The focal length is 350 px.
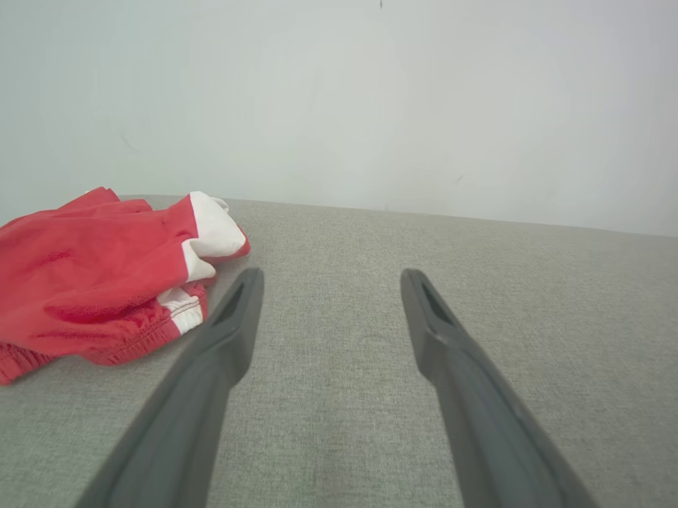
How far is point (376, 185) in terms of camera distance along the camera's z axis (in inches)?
24.77

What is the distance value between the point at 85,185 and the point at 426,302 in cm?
71.1

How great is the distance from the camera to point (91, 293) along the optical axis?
0.606 ft

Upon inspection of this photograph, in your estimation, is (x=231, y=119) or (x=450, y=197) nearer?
(x=231, y=119)

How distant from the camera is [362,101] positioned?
1.836 ft

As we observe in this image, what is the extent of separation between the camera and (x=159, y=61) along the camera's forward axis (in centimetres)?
51.4

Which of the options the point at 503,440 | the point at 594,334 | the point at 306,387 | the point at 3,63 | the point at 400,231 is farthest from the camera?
the point at 3,63

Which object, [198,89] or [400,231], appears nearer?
[400,231]

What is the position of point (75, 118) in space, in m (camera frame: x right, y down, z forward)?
(-0.439, -0.227, 0.544)

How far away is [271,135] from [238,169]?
84 millimetres

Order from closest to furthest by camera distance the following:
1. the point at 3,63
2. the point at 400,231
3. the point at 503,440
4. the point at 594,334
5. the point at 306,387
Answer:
the point at 503,440 < the point at 306,387 < the point at 594,334 < the point at 400,231 < the point at 3,63

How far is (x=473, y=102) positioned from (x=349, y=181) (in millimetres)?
235

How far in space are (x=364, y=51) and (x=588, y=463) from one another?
551mm

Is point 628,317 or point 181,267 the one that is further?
point 628,317

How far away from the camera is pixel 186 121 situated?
558 millimetres

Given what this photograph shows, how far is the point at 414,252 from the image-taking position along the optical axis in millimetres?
353

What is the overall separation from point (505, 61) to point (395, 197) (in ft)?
0.866

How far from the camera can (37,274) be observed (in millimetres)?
234

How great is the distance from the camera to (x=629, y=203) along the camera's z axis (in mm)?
671

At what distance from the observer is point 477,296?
0.973ft

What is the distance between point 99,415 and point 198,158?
0.496 metres

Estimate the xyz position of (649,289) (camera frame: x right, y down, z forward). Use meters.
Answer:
(0.308, 0.035, 0.344)

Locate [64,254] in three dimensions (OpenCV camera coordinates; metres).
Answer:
(-0.213, 0.000, 0.251)
